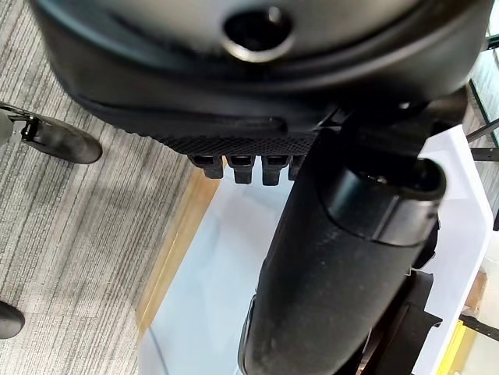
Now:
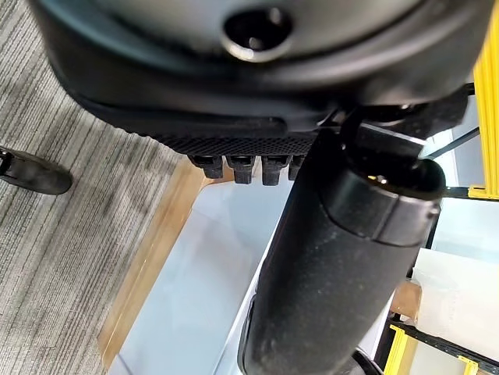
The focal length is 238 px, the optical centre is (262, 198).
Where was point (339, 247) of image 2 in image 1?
on the gripper
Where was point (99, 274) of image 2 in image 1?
[135, 247]
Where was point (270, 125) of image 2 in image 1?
on the gripper
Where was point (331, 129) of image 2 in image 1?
on the gripper
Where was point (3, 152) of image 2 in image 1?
[30, 117]
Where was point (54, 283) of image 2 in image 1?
[91, 255]
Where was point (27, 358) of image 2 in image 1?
[70, 327]
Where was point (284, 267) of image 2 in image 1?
on the gripper
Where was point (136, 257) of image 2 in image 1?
[170, 231]
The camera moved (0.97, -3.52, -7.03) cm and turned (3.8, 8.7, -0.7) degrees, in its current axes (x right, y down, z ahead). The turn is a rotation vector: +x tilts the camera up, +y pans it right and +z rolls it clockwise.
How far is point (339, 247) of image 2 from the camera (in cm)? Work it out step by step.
Match in image 1: it moves with the camera, so can't triangulate
Depth ~ 6.5 cm
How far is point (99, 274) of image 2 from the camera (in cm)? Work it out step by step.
Match in image 1: (135, 247)
Lens distortion: small
Corrected for the turn = (135, 247) rotated by (-3.8, -8.7, 0.7) degrees = (80, 268)
Parallax in x = 80 - 99 = -19 px
Pixels from centre = 80 - 262 = -182 px
Depth = (focal length * move right - pixels from centre * move ahead) / parallax = (238 * 0.97 - (-182) * (-7.03)) / (-19) = (230.86 - 1279.46) / (-19) = -1048.6 / (-19) = 55.2 cm
